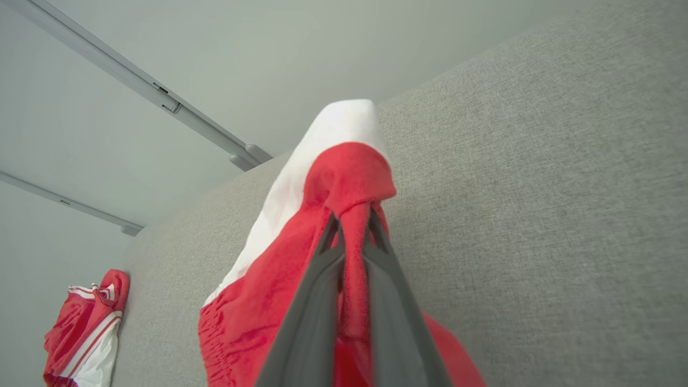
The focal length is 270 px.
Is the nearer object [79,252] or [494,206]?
[494,206]

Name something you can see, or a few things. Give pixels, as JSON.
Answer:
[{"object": "shorts", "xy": [349, 171]}]

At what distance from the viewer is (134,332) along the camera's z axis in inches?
12.72

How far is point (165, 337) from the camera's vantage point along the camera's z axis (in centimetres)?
27.3

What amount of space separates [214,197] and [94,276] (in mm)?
1119

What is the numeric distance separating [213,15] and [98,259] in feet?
3.911

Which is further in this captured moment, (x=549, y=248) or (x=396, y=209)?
(x=396, y=209)

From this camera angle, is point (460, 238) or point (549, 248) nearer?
point (549, 248)

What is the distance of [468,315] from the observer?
133mm

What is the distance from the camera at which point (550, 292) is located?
119 millimetres

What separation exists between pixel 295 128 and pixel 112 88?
0.413 meters

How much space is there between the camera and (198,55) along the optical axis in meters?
0.504

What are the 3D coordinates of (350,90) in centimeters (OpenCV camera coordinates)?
(1.4, -21.2, 55.1)

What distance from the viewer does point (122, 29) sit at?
467 millimetres

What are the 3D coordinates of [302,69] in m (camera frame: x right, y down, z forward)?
(-0.079, -0.243, 0.519)

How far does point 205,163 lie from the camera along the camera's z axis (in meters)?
0.796

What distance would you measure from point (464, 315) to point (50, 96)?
930 mm

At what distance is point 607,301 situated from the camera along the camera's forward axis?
4.20 inches
